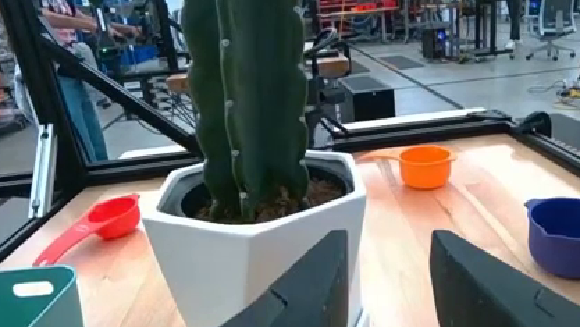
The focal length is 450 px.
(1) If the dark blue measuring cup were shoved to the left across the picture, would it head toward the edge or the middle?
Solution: The middle
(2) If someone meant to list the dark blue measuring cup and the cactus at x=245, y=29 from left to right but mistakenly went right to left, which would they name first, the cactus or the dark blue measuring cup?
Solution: The dark blue measuring cup
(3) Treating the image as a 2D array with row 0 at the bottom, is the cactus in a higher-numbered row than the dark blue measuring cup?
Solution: Yes
